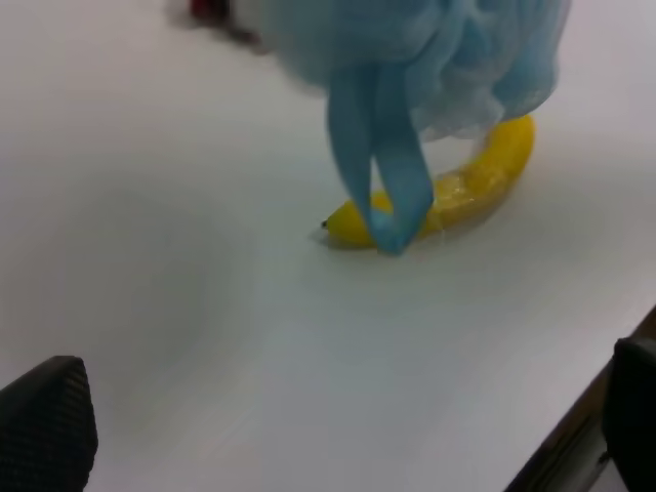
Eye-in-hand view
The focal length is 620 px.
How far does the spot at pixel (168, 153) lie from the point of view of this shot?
Roughly 47.5 centimeters.
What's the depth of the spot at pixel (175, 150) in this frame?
Roughly 47.6 centimeters.
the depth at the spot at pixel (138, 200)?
Roughly 45.6 centimeters.
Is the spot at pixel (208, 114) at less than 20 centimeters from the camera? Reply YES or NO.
NO.
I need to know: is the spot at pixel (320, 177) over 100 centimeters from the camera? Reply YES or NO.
NO.
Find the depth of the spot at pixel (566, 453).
Roughly 38.9 centimeters.
